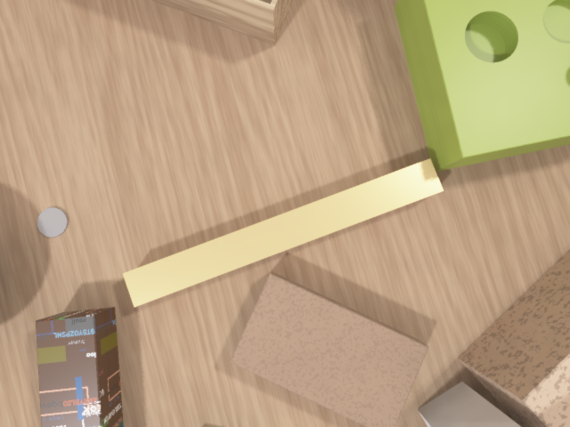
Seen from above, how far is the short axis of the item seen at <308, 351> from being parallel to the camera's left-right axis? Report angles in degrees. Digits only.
66
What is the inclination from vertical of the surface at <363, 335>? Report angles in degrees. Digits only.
90
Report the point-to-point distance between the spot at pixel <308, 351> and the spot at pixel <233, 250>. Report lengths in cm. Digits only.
8.8
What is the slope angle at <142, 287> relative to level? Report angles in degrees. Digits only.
0
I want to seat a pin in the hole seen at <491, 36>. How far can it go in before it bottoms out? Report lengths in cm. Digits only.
1.6
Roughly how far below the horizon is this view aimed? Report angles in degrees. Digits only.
86
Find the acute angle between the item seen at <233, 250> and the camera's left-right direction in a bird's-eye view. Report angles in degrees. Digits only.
21
